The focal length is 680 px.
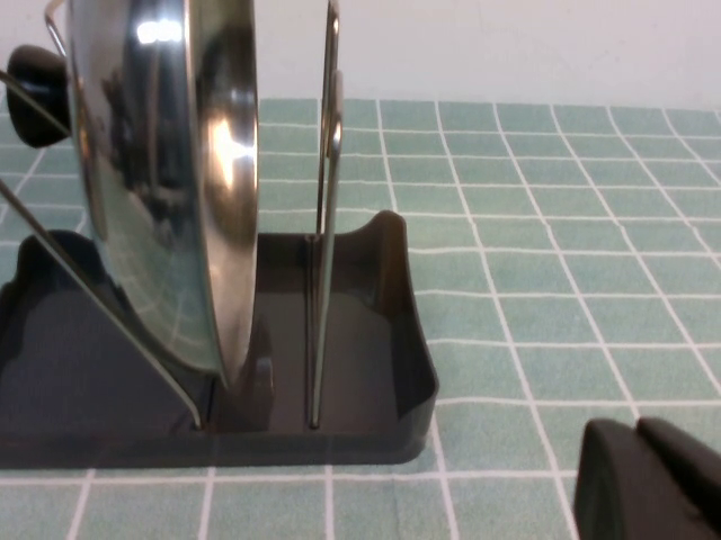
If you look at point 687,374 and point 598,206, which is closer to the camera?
point 687,374

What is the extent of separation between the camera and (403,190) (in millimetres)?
473

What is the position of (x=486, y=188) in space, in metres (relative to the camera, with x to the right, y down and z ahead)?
(0.091, -0.069, 0.483)

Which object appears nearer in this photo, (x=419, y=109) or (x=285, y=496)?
(x=285, y=496)

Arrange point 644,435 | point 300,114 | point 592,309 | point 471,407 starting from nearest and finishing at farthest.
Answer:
point 644,435, point 471,407, point 592,309, point 300,114

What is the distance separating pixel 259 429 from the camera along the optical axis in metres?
0.317

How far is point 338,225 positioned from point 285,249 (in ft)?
0.165

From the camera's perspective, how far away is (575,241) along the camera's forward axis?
0.447m

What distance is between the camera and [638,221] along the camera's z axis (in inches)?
18.50

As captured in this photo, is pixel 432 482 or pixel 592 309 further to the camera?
pixel 592 309

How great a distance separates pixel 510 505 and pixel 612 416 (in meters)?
0.079

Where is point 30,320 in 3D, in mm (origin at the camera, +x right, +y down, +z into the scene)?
(-169, 18, 357)

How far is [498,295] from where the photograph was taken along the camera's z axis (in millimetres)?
401

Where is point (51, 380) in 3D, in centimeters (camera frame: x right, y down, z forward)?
(-14.7, 4.6, 33.0)

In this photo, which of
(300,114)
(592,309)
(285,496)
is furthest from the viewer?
(300,114)

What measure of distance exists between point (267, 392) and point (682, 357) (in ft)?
0.743

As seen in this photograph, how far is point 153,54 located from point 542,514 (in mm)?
241

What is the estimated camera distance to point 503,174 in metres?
0.499

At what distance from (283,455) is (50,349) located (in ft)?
0.446

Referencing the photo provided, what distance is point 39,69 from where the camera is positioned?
0.807 ft

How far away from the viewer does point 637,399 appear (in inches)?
13.84

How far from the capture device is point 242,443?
0.294 metres

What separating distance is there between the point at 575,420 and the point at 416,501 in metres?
0.095
